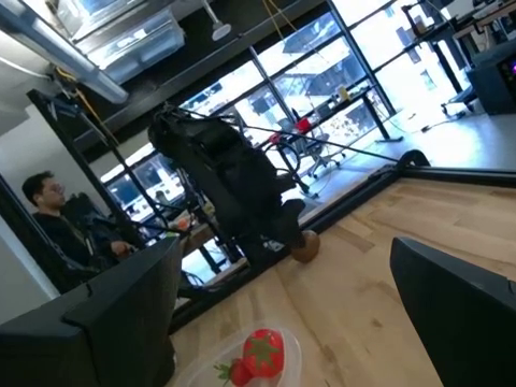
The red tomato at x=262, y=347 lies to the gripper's left.
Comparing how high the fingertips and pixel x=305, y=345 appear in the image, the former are higher.
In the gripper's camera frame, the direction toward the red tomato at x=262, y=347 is down.
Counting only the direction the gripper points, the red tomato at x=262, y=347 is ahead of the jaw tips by 22 cm.
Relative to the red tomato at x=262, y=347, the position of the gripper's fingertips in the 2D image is higher.
